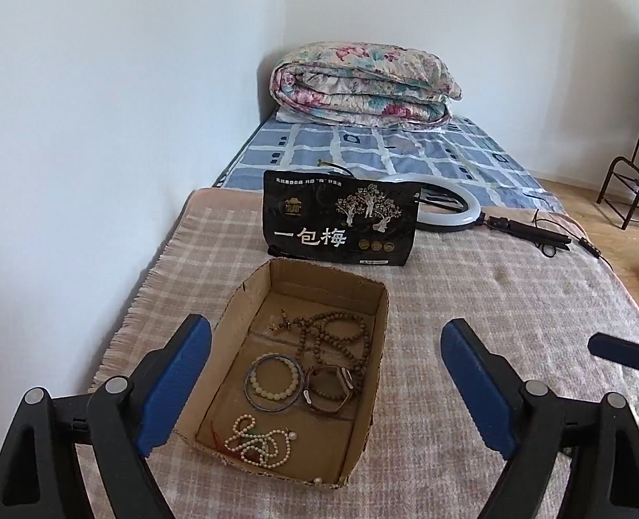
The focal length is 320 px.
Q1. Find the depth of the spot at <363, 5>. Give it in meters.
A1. about 1.195 m

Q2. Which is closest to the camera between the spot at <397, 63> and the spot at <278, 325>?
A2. the spot at <278, 325>

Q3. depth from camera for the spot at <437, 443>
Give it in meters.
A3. about 0.294 m

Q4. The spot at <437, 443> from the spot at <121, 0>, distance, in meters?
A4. about 0.673 m

